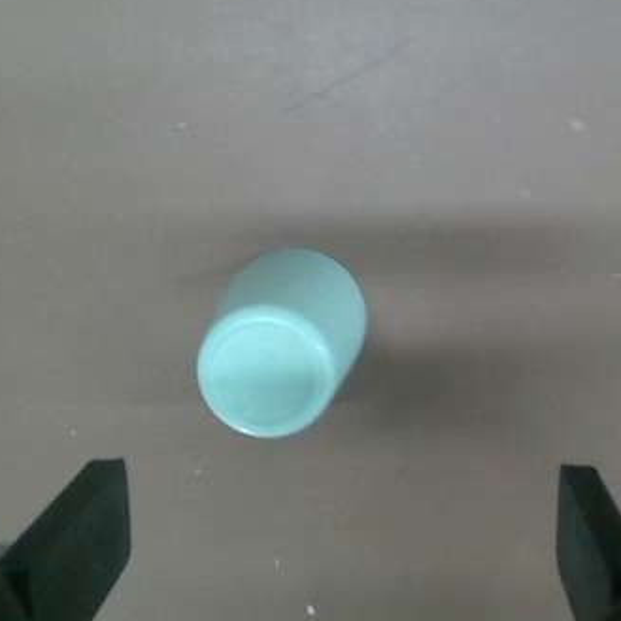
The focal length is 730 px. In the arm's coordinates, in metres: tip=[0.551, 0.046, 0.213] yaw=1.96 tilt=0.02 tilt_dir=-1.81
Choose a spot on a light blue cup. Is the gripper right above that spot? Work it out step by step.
Light blue cup: at (278, 353)
Going straight down, the gripper lands at: (381, 289)
Offset right in the image ≈ -0.039 m
Offset up in the image ≈ -0.008 m
Image right, in the arm's axes = (cos(yaw), sin(yaw)) = (cos(1.96), sin(1.96)) = (-0.379, 0.925)
Image up, in the arm's axes = (-sin(yaw), cos(yaw)) = (-0.925, -0.379)
Move = offset right * image right + offset up * image up = -0.039 * (-0.379, 0.925) + (-0.008) * (-0.925, -0.379) = (0.022, -0.033) m
Goal = tip + move = (0.551, 0.046) + (0.022, -0.033) = (0.573, 0.013) m
Distance to move = sqrt(0.022^2 + (-0.033)^2) = 0.040 m
Lined up (within 0.02 m)? 0.040 >= 0.02, so no
